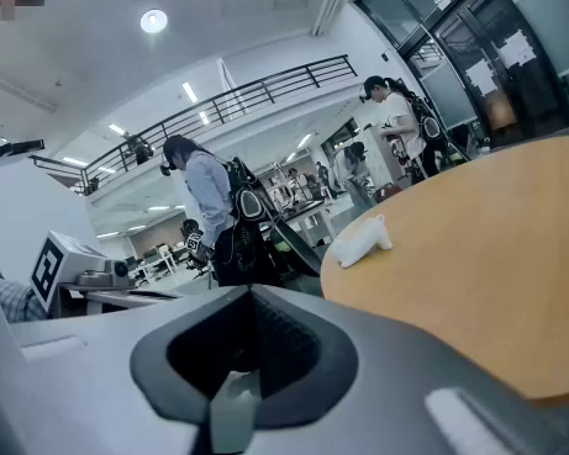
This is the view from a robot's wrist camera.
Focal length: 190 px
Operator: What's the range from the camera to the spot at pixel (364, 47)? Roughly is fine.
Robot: Roughly 10 feet.
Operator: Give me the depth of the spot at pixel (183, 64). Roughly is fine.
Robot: Roughly 10 feet.
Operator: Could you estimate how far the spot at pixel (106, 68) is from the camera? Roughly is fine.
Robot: Roughly 7 feet.
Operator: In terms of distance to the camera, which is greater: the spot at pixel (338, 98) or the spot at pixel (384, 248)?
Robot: The spot at pixel (338, 98).
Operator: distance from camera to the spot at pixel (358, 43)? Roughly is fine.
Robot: Roughly 10 feet.
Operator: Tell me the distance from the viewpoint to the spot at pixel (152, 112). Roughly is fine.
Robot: Roughly 13 feet.
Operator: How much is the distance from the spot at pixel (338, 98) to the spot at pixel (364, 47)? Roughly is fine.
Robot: Roughly 5 feet.
